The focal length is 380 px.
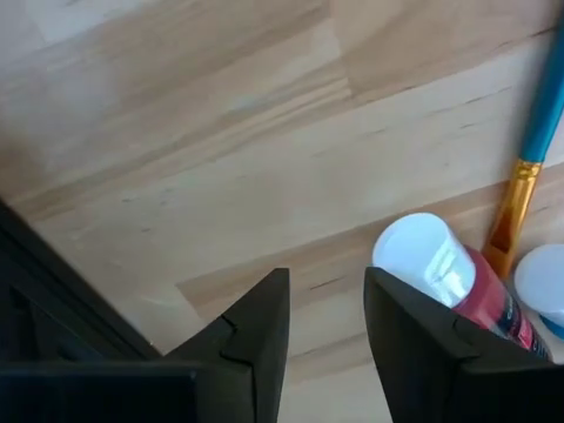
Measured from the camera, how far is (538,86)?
107 millimetres

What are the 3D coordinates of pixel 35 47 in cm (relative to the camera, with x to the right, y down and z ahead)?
(-6.1, -4.0, 9.5)

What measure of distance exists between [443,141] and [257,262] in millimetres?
78

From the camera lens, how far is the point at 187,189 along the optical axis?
0.406ft

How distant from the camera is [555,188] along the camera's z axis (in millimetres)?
130

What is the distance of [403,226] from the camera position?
12.9 cm

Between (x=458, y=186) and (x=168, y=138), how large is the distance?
9.5 cm

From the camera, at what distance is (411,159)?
4.74 inches

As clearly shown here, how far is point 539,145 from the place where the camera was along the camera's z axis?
0.113m

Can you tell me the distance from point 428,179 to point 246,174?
60 mm

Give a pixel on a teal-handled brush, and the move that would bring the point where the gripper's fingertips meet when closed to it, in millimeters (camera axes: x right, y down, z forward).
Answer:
(537, 129), offset (63, -45, 2)

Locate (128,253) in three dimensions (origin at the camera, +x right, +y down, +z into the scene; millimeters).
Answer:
(-56, 15, 140)

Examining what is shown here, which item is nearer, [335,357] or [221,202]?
[221,202]

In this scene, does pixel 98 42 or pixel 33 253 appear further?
pixel 33 253

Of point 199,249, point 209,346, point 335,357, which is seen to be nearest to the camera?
point 209,346

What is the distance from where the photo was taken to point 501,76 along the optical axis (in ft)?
0.345

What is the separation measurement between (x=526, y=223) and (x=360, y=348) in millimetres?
94

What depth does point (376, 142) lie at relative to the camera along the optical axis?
116 mm
